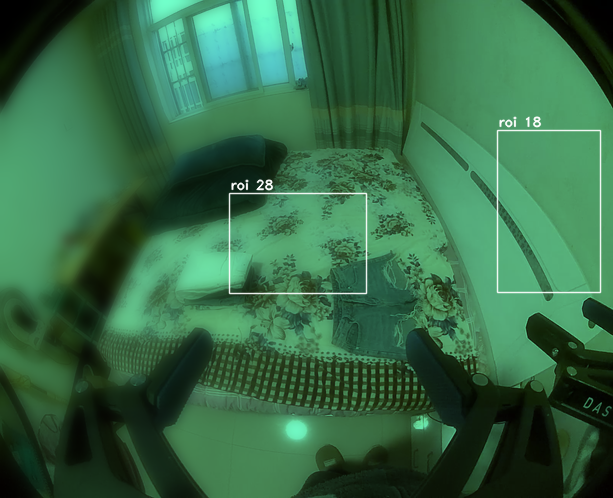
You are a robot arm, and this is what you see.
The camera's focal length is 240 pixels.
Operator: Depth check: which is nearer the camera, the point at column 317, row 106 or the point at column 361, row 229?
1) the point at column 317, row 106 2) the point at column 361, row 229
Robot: 2
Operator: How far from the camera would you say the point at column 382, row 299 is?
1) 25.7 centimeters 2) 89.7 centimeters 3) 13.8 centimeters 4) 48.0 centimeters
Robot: 2
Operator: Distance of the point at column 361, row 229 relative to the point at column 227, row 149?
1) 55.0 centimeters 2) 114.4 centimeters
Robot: 2
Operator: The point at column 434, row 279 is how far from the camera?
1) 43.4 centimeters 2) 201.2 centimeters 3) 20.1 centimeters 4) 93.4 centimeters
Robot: 4
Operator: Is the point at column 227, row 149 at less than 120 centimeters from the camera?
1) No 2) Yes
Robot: 1
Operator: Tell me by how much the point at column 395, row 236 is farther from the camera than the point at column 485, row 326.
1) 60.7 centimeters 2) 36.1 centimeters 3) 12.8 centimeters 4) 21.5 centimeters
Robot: 2
